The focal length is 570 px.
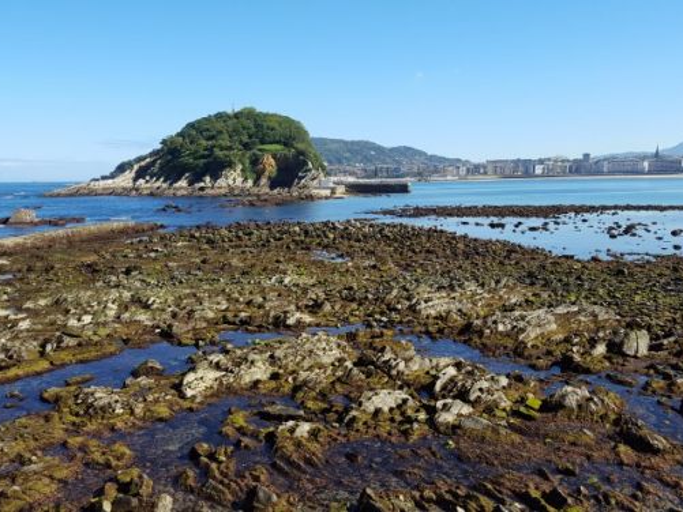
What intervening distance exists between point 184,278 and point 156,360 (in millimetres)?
15330

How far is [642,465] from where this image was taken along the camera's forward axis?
13.5 m

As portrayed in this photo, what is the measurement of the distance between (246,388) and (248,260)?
2597 cm

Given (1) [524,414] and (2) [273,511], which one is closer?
(2) [273,511]

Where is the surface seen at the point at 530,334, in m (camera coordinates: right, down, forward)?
(7.84, 3.25, 23.34)

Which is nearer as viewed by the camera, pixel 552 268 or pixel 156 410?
pixel 156 410

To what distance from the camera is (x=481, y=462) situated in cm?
1370

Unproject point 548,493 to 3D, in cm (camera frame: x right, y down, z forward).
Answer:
(445, 511, 1211)

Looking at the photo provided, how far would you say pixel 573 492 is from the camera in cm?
1232

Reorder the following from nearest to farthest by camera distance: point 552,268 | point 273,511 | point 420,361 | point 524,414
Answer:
point 273,511 → point 524,414 → point 420,361 → point 552,268

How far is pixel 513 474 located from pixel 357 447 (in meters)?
3.84

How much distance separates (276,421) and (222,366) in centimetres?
421

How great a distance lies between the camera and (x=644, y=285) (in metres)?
33.2

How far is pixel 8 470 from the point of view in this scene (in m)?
13.3

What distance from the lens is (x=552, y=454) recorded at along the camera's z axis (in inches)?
554

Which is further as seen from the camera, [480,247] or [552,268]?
[480,247]

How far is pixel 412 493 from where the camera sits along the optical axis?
484 inches

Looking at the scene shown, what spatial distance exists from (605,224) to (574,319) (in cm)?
5641

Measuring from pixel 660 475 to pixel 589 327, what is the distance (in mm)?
12023

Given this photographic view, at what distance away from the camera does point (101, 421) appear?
52.3ft

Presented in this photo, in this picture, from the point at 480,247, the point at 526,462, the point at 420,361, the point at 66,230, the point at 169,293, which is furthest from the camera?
the point at 66,230

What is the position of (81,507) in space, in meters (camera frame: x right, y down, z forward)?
(-5.43, 5.25, 11.85)

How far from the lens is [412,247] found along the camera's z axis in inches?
2003
